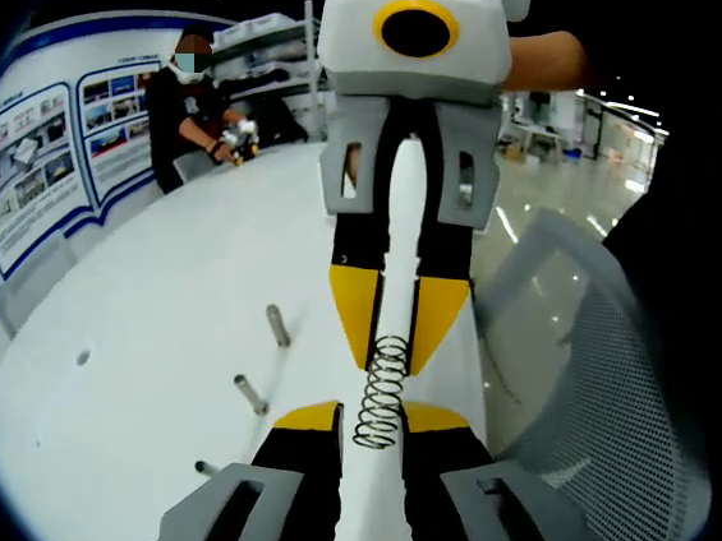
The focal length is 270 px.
Identify the one closer to the camera: the spot at pixel (348,429) or the table located at (279,324). Tell me briefly.
=> The spot at pixel (348,429) is in front.
Distance of the spot at pixel (424,391) from the lens? Tell me briefly.
=> I'd estimate 0.249 m.
What is the distance between the camera and the spot at pixel (239,291)? Tell me briefly.
=> Roughly 0.394 m from the viewpoint.
Which is more close to camera, the spot at pixel (413,255) or the spot at pixel (270,59)? Tell me briefly.
=> The spot at pixel (413,255) is closest.
What's the camera depth reading for the spot at pixel (467,148)? Tell me briefly.
=> I'd estimate 0.104 m.
Could you tell me how far apart the spot at pixel (270,59) and the table located at (279,324) really are? Tell me briefly.
=> ~3.622 m
